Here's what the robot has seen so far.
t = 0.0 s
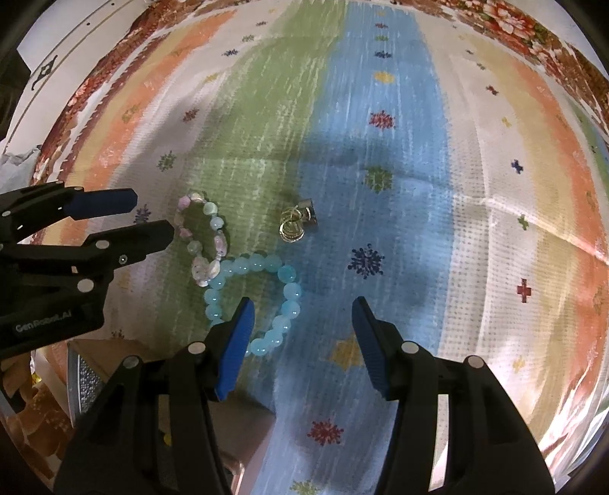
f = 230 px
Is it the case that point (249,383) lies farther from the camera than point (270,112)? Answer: no
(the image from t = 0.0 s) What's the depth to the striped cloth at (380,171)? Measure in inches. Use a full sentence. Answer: The estimated depth of the striped cloth at (380,171) from the camera is 6.1 inches.
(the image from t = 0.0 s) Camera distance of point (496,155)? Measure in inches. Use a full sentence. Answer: The estimated depth of point (496,155) from the camera is 5.7 inches.
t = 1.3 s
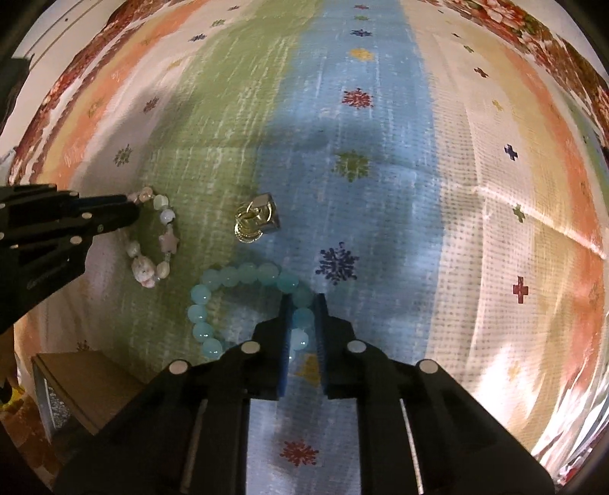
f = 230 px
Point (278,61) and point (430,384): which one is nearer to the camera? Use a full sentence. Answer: The nearer to the camera, of point (278,61) and point (430,384), is point (430,384).
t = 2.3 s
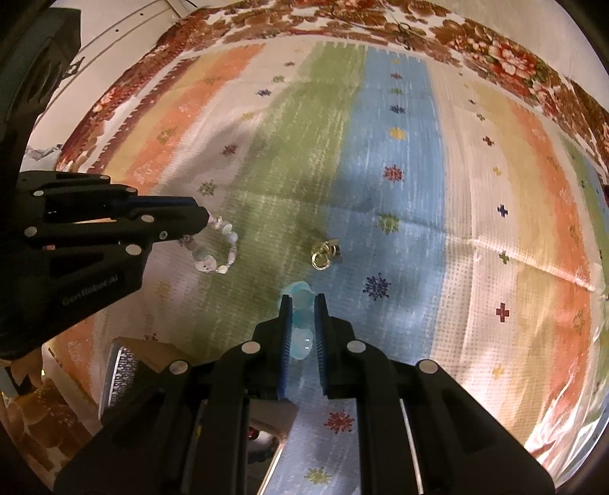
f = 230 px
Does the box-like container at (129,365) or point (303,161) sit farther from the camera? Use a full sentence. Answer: Of the pair the box-like container at (129,365) and point (303,161), the one farther out is point (303,161).
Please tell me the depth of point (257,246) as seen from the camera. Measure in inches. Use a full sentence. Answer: From the viewpoint of this photo, point (257,246) is 8.2 inches away.
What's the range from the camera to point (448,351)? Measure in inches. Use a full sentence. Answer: The distance between the lens and point (448,351) is 6.1 inches.
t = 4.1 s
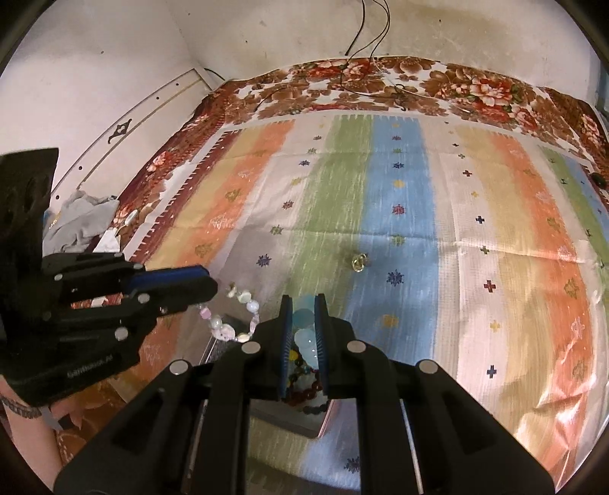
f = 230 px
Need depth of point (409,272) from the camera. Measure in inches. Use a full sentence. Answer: Point (409,272) has a depth from the camera of 11.1 inches.
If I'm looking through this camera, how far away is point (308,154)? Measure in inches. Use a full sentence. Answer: Along the camera's viewing axis, point (308,154) is 19.1 inches out.
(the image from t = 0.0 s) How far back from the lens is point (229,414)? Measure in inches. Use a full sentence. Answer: The photo places point (229,414) at a depth of 4.2 inches.
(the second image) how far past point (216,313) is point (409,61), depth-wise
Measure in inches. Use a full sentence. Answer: The camera's distance to point (409,61) is greater than its distance to point (216,313) by 1.1 inches.
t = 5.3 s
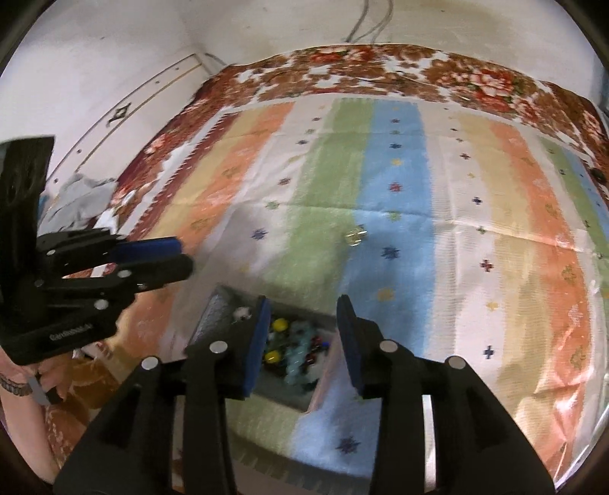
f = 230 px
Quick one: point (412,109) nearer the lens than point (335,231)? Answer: no
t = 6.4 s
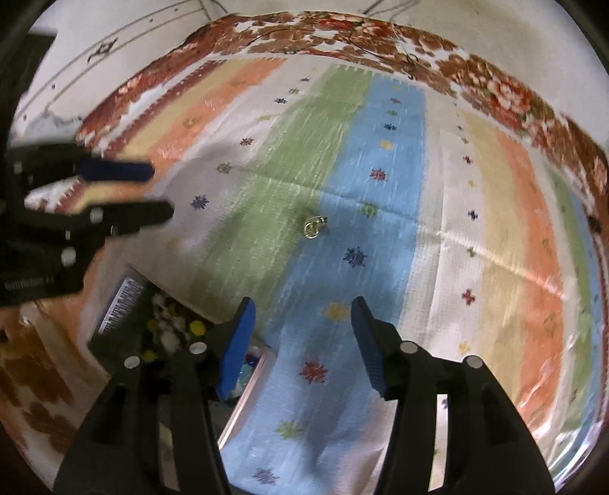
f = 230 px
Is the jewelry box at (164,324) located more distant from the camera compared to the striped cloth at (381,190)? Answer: no
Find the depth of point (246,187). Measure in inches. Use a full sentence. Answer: Seen from the camera, point (246,187) lies at a depth of 10.5 inches.
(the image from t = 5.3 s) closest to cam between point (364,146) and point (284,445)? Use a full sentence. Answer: Of point (364,146) and point (284,445), the camera is closer to point (284,445).
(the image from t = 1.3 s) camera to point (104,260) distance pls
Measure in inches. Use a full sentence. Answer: Looking through the camera, point (104,260) is about 5.1 inches away.
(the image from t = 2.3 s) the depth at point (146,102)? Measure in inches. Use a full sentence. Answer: Along the camera's viewing axis, point (146,102) is 13.8 inches out.
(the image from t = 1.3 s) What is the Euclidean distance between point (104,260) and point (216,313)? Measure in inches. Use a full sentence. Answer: As the crow flies, point (104,260) to point (216,313) is 4.2 inches.
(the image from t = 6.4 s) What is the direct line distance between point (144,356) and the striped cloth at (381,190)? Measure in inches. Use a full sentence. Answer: A straight line from point (144,356) to the striped cloth at (381,190) would be 12.3 inches long.
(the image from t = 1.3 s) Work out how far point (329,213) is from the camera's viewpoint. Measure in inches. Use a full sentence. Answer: Point (329,213) sits 5.0 inches from the camera.
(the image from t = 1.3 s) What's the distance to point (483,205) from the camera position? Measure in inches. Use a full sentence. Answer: The depth of point (483,205) is 4.8 inches.
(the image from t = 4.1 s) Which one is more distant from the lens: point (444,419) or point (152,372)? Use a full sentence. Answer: Of point (444,419) and point (152,372), the camera is farther from point (152,372).
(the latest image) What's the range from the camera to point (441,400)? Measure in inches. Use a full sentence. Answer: The range from the camera to point (441,400) is 6.3 inches.
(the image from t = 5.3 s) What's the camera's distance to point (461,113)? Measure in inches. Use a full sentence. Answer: Judging by eye, point (461,113) is 17.0 inches from the camera.
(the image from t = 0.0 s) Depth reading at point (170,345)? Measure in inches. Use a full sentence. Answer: The photo places point (170,345) at a depth of 5.7 inches.
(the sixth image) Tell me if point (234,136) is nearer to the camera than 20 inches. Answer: yes
